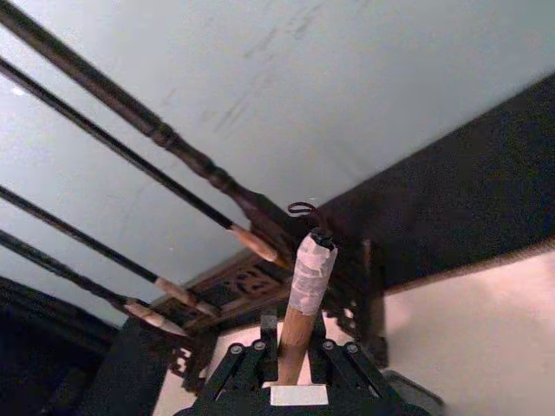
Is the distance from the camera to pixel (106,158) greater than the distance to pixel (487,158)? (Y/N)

Y

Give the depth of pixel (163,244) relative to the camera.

59.9 cm, roughly.

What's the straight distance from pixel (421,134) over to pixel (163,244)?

About 45.2 cm, straight-line.

